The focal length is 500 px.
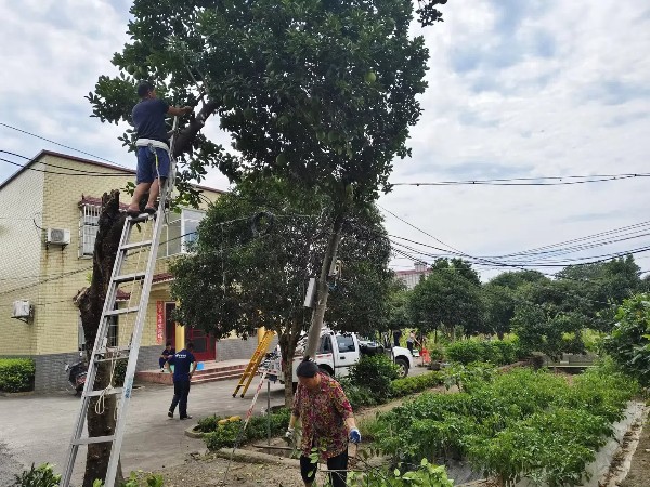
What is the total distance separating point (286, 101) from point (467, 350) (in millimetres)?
14854

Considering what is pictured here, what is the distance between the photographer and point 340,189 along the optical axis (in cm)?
648

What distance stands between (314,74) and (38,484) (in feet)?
15.7

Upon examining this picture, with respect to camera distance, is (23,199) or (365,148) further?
(23,199)

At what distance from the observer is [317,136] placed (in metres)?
5.30

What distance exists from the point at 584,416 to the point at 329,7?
19.8 ft

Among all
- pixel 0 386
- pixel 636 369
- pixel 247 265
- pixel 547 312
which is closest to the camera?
pixel 636 369

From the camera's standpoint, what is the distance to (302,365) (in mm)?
4875

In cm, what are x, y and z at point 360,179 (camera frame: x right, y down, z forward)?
(46, -84, 649)

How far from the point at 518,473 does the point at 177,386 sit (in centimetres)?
819

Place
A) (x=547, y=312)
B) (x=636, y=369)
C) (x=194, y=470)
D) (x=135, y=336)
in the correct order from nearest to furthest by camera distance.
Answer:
(x=135, y=336)
(x=194, y=470)
(x=636, y=369)
(x=547, y=312)

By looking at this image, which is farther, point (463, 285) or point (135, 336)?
point (463, 285)

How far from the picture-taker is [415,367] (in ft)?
79.2

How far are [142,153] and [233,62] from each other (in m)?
1.37

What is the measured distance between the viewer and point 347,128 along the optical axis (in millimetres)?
5348

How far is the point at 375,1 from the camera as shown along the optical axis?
567cm

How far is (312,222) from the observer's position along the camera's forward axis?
38.4ft

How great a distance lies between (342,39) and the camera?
4.93m

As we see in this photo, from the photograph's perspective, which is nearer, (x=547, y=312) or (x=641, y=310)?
(x=641, y=310)

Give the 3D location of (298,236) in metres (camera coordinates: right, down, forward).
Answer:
(-0.61, -0.16, 11.49)

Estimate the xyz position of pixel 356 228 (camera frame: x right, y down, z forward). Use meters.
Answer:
(0.81, -0.37, 12.63)

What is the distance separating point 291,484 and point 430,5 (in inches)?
240

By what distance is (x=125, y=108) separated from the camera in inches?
245
